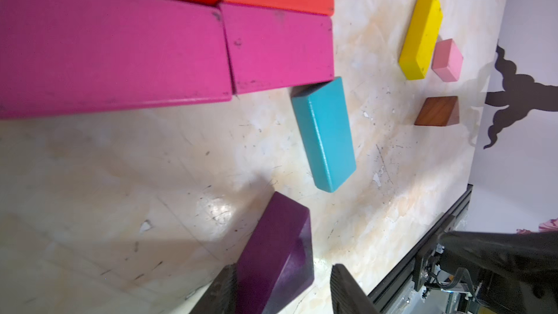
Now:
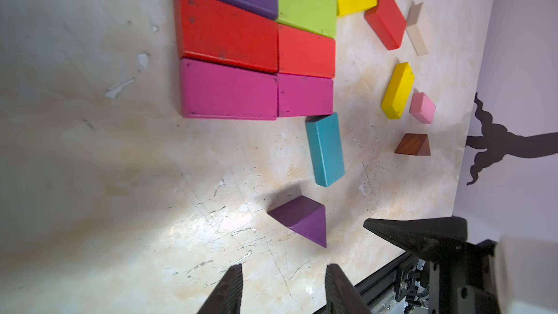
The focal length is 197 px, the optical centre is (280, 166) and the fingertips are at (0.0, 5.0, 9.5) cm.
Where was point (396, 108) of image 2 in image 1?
[421, 62]
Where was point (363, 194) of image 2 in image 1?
[378, 185]
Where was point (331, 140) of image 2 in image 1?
[334, 121]
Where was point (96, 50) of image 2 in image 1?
out of view
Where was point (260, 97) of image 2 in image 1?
[187, 55]
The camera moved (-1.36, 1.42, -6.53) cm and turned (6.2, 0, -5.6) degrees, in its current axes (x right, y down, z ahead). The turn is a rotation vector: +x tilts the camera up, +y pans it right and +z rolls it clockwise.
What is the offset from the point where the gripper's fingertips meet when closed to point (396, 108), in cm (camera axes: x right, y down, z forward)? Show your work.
Match in image 1: (421, 62)
Lens distortion: small
With the camera's turn undone = (421, 62) rotated by (-6.2, 0, 5.6) degrees = (423, 101)
Shift in x = 423 - 396 = 27 px
Pixels from centre = 423 - 280 = 143 px
Depth = (focal length · move right - pixels from centre · move ahead) / shift = (197 · (-1.36) - 143 · (-6.53)) / 27 = (-267.92 - (-933.79)) / 27 = 665.87 / 27 = 24.7 cm
Right of the camera ≈ 14.6 cm
Down from the camera ≈ -6.8 cm
Offset = (right, down, depth) - fingertips = (14.6, -6.8, 24.7) - (0.0, 5.0, 9.5) = (14.6, -11.8, 15.2) cm
Between the fingers? no
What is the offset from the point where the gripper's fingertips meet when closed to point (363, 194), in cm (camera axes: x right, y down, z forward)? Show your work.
Match in image 1: (378, 185)
Lens distortion: small
With the camera's turn undone = (378, 185) rotated by (-6.2, 0, 5.6) degrees = (376, 217)
Shift in y = 217 - 194 = 23 px
Pixels from centre = 217 - 166 = 51 px
Depth = (focal length · move down - pixels from centre · move ahead) / shift = (197 · 1.42 - 51 · (-6.53)) / 23 = (279.74 - (-333.03)) / 23 = 612.77 / 23 = 26.6 cm
Right of the camera ≈ 11.2 cm
Down from the camera ≈ 3.6 cm
Offset = (right, down, depth) - fingertips = (11.2, 3.6, 26.6) - (0.0, 5.0, 9.5) = (11.2, -1.4, 17.1) cm
Between the fingers? no
